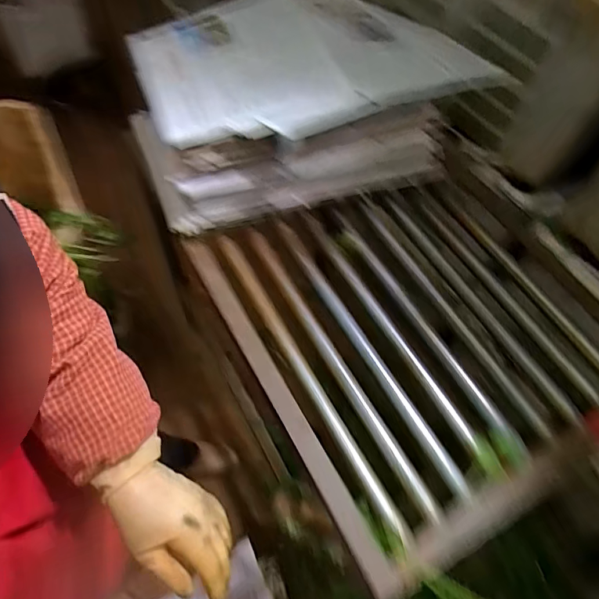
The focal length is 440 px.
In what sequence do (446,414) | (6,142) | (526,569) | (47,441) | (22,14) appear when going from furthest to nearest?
(22,14), (526,569), (6,142), (446,414), (47,441)

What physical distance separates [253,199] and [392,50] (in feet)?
1.060

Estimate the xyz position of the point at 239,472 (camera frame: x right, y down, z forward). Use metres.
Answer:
(-0.168, 0.481, 1.229)

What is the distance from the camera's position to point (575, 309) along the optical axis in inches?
31.50

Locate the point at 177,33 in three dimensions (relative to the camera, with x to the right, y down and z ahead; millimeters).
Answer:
(-206, -448, 749)

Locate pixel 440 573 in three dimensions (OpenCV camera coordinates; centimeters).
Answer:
(15.0, 29.1, 47.4)

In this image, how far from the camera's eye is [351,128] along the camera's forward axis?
2.054ft

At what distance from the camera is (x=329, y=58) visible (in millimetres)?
677

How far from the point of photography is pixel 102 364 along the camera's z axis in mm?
371

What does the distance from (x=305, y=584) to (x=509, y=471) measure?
0.821 meters

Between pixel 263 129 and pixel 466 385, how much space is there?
433mm

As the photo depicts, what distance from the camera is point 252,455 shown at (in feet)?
4.015

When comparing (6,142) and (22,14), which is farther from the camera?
(22,14)

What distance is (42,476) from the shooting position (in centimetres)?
38.1

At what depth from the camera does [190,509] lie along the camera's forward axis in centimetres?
37.0

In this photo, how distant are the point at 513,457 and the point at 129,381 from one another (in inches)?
17.74

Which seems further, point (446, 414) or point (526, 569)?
point (526, 569)

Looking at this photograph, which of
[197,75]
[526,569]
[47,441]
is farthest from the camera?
[526,569]

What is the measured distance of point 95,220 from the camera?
0.830m

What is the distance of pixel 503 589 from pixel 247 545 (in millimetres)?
761

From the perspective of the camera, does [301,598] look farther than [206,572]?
Yes

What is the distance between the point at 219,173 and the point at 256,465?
34.06 inches

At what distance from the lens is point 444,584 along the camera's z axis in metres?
0.470
